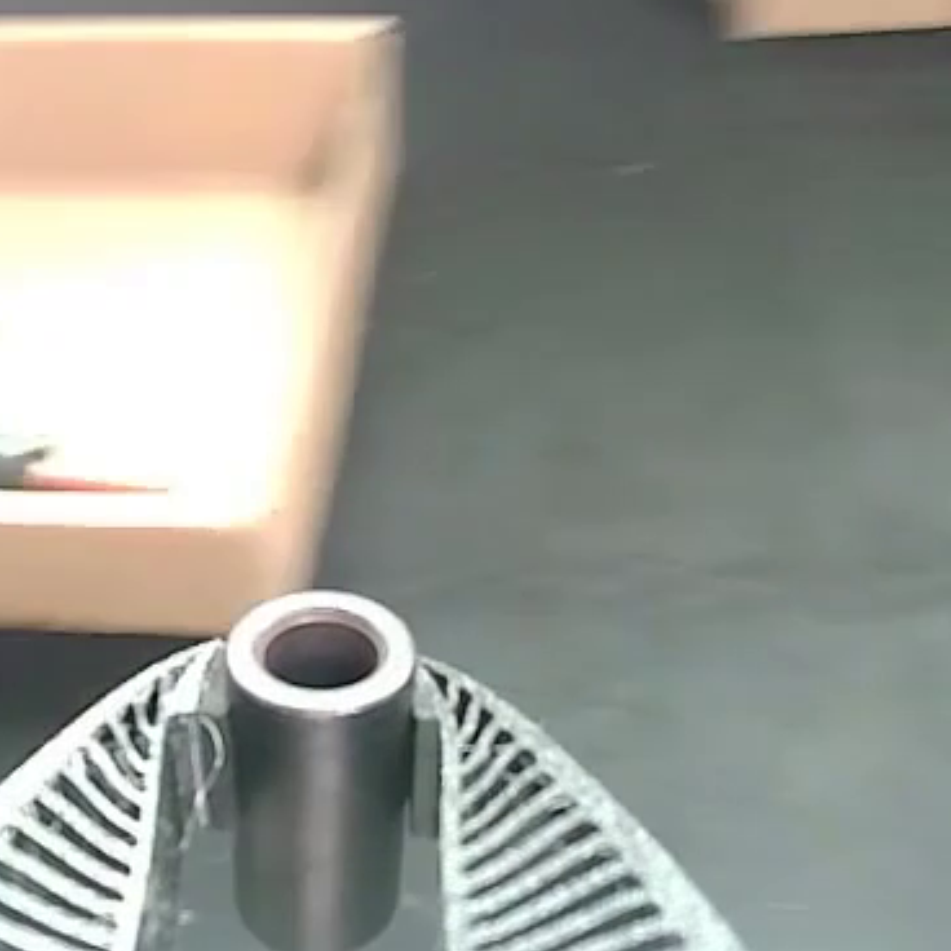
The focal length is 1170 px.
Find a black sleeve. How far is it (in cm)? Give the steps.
Position in the image: (316, 763)
Edges: (233, 775), (414, 775)
Span in pixels = 414 − 233 = 181 px
True span ≈ 1.8 cm
Distance = focal length × true span ÷ span in pixels = 1170 × 1.8 ÷ 181 = 11.6 cm
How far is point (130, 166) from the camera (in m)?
0.33
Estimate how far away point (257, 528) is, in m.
0.22
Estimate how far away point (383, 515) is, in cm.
26.1
